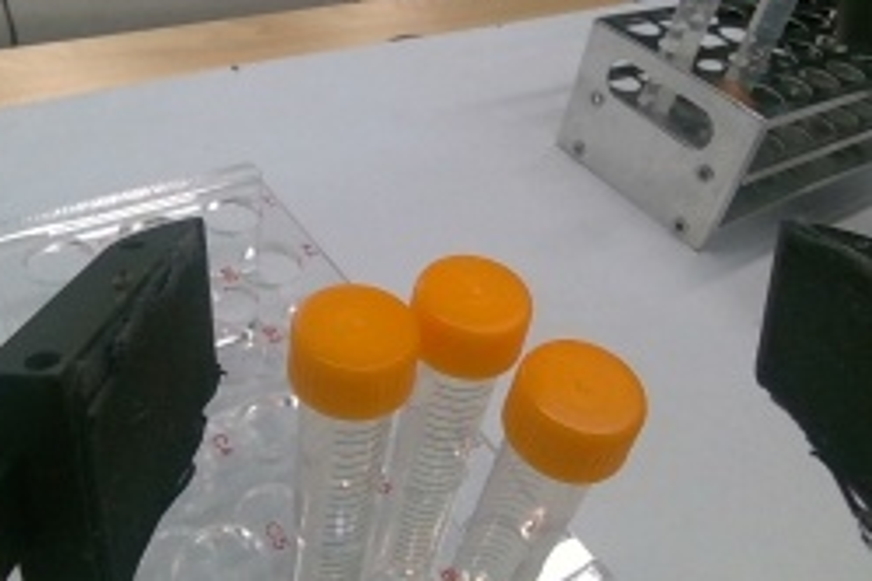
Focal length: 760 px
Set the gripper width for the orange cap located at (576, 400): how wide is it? Around 2.0 cm, I'd say.
